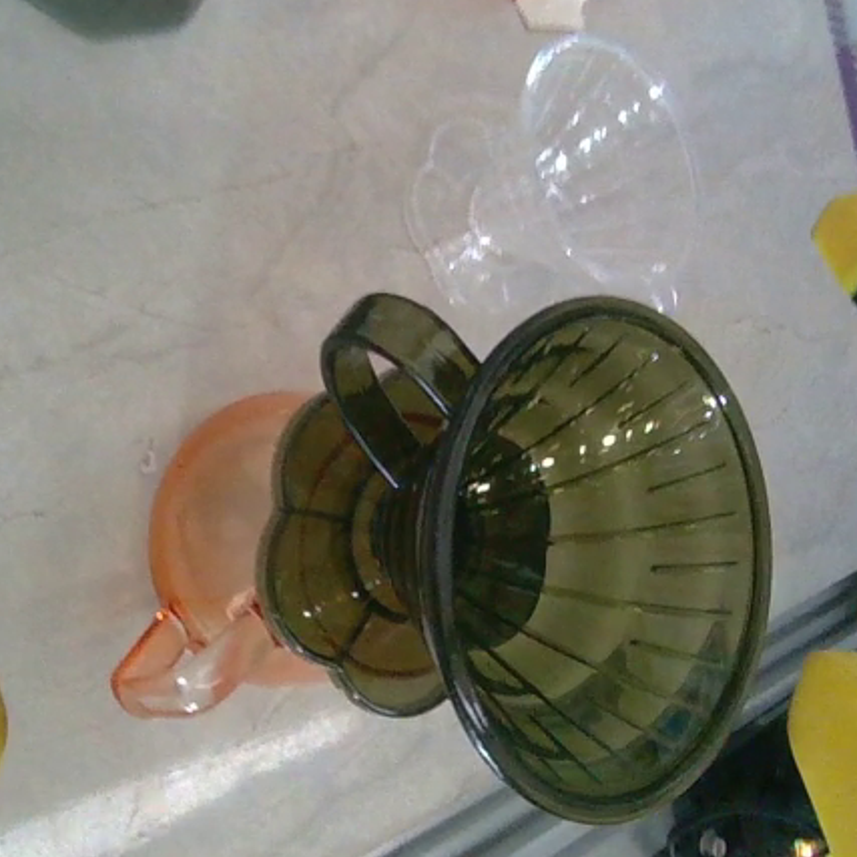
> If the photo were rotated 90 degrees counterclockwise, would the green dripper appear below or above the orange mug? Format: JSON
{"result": "above"}
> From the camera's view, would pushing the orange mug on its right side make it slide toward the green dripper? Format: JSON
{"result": "no"}
